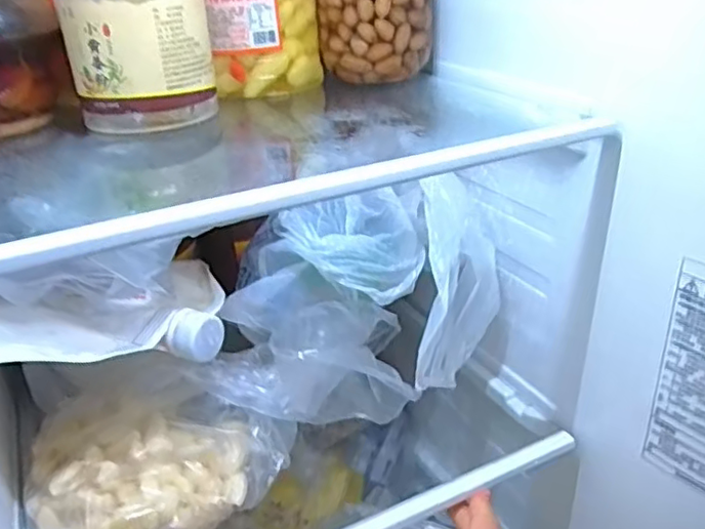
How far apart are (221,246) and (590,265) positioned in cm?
35.7

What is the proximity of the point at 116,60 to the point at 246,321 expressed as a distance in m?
0.203

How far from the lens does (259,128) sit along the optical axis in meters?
0.464

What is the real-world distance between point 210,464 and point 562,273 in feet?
0.862

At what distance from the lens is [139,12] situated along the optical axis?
13.97 inches

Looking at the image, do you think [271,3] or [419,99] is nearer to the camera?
[271,3]

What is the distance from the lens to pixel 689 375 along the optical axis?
1.173 ft

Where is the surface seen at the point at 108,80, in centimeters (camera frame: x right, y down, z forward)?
(-13.9, -10.5, 36.6)

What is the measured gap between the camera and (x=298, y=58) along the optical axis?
452 millimetres

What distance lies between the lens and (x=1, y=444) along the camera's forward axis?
1.486ft

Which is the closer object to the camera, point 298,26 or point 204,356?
point 204,356

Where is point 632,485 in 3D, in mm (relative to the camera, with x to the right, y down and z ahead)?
(188, 148, 431)

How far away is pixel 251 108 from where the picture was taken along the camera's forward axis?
1.495 ft

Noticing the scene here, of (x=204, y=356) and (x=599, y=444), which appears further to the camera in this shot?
(x=599, y=444)

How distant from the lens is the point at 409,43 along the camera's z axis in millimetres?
450

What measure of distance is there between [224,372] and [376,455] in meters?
0.279

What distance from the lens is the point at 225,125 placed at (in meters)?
0.461

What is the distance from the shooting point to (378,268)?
469 millimetres

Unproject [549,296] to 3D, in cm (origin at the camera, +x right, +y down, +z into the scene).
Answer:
(13.7, 2.2, 44.7)

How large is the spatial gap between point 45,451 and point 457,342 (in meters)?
0.292

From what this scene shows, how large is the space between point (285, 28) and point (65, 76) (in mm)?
147
